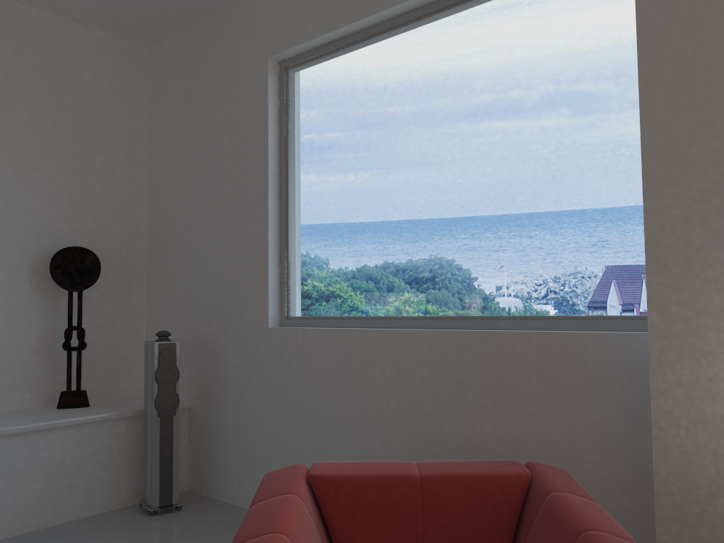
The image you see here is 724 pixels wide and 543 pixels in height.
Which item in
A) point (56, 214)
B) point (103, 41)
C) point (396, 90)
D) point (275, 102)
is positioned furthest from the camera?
point (103, 41)

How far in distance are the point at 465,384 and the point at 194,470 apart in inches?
94.9

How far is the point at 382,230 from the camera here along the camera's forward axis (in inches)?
144

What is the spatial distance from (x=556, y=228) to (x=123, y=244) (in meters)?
3.43

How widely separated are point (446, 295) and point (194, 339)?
2138 mm

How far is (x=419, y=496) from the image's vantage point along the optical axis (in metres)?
2.15

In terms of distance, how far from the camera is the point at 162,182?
4973mm

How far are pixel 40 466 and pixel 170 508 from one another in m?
0.84

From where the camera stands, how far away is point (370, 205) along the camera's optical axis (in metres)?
3.73

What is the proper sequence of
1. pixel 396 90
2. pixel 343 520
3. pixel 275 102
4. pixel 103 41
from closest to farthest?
pixel 343 520
pixel 396 90
pixel 275 102
pixel 103 41

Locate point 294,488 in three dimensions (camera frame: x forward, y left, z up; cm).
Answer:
(210, 23, -72)

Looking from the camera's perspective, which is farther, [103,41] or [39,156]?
[103,41]

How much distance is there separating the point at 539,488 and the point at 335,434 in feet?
5.69

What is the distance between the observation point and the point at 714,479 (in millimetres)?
2217

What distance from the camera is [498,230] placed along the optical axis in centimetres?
318

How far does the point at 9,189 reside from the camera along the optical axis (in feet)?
14.2

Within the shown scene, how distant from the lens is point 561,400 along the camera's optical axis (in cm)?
279

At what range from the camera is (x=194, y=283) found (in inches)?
183

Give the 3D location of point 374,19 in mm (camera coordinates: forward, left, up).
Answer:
(3662, -72, 1472)

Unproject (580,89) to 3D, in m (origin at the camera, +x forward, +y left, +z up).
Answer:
(2.93, -1.02, 0.85)

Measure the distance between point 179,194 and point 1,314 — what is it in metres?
1.49

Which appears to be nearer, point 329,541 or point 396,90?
point 329,541

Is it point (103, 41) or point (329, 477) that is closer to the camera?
point (329, 477)
